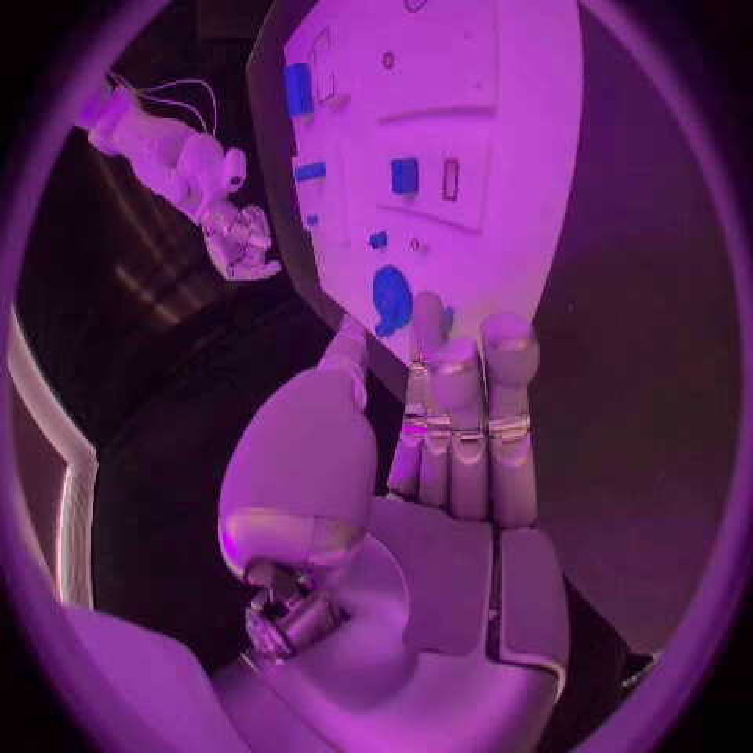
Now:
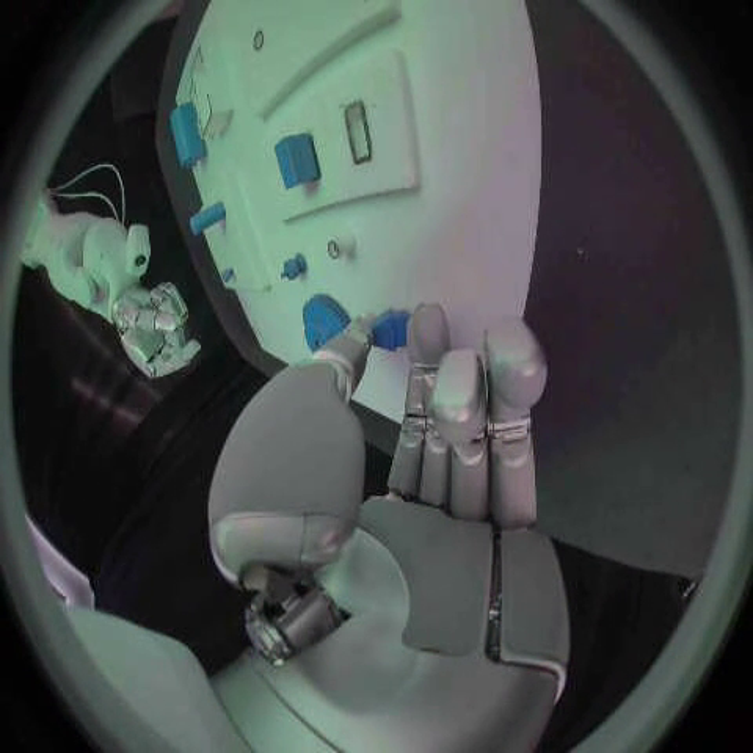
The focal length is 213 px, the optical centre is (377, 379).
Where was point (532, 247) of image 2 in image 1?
[541, 298]
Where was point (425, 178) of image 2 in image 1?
[486, 228]
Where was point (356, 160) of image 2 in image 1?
[445, 196]
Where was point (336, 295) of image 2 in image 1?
[406, 274]
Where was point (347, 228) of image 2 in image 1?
[426, 234]
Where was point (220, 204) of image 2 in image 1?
[321, 164]
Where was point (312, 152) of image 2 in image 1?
[416, 173]
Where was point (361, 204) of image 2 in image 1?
[440, 224]
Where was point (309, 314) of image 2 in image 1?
[380, 278]
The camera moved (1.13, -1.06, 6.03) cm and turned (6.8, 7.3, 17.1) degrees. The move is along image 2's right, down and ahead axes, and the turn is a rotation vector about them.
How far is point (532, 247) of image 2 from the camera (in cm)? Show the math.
Same point in image 1: (541, 298)
Lens distortion: too large to triangulate
Depth: about 7.2 cm
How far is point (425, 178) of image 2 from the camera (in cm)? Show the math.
Same point in image 1: (486, 228)
Lens distortion: too large to triangulate
Depth: about 8.1 cm
